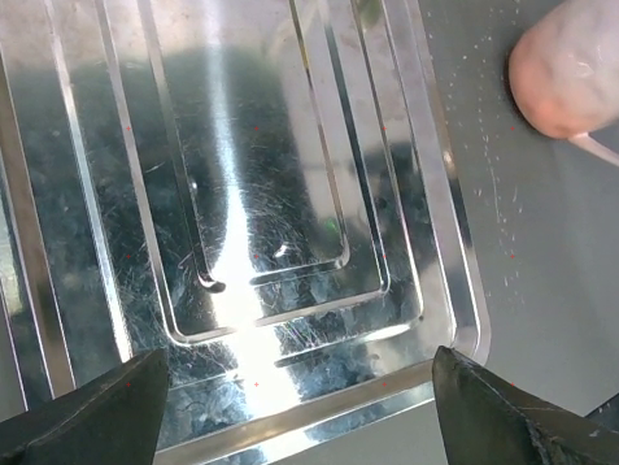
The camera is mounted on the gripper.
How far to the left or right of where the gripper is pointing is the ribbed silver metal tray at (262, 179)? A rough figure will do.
Left: 2 centimetres
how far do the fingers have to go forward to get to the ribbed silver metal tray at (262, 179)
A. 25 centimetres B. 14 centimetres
B
